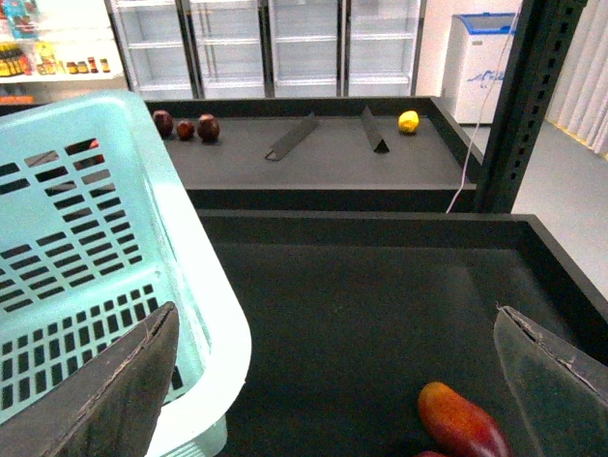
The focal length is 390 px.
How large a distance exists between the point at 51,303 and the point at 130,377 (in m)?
0.387

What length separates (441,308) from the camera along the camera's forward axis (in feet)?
2.173

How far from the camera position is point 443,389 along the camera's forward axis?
49.5 cm

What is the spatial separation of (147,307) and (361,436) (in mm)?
304

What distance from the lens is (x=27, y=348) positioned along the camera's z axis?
1.203 ft

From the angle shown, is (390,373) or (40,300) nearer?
(40,300)

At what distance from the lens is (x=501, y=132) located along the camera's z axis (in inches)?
28.73

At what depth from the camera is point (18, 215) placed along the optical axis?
0.319 meters

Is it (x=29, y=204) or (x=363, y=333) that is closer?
(x=29, y=204)

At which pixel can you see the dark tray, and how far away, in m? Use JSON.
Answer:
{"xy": [400, 275], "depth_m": 0.735}

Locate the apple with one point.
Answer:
[433,456]

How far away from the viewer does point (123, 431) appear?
7.4 centimetres

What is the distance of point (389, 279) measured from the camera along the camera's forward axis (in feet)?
2.382

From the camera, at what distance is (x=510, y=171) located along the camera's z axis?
735 millimetres

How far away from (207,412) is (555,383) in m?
0.121

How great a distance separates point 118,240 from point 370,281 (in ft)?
1.542

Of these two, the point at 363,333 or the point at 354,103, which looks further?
the point at 354,103

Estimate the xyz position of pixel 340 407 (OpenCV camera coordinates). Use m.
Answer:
(0.049, 0.238, 0.509)

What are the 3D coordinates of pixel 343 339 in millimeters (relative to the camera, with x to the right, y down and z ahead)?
(63, 176, 610)
